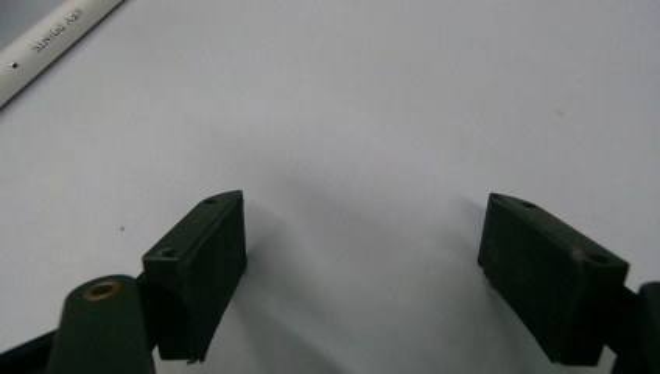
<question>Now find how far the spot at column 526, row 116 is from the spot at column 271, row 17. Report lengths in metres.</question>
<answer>0.122 m.</answer>
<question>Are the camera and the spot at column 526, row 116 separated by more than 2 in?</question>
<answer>Yep.</answer>
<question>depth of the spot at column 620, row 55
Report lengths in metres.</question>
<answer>0.149 m.</answer>
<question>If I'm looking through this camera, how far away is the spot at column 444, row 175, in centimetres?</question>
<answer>11.8 cm.</answer>
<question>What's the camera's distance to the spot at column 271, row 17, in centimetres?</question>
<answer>16.3 cm.</answer>
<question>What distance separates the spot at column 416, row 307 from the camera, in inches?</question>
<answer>3.8 in.</answer>
